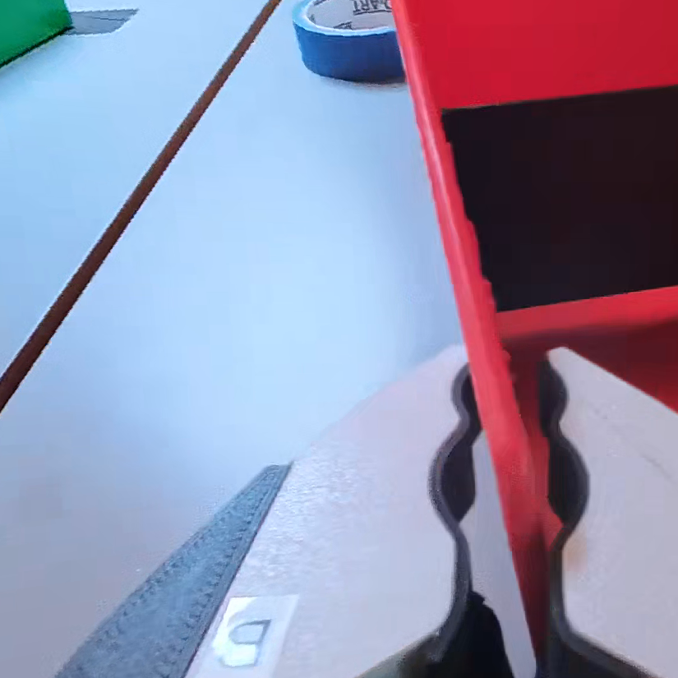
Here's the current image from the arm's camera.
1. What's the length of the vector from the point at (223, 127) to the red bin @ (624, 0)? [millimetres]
222 millimetres.
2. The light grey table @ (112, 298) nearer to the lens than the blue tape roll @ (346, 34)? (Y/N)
Y.
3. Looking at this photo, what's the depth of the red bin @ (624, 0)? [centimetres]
28.5 centimetres.
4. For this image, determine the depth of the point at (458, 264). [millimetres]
128 millimetres.
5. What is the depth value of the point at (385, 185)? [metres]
0.333 metres.
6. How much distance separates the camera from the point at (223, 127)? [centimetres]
40.7 centimetres.
